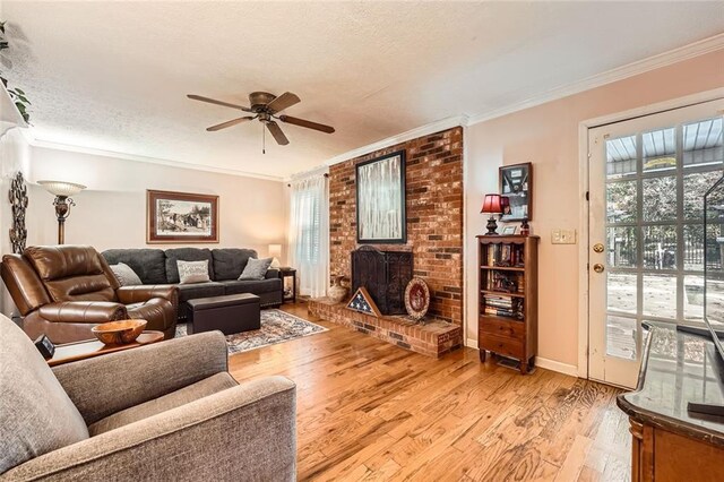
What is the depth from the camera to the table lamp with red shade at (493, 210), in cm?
272.9
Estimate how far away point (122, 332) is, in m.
1.699
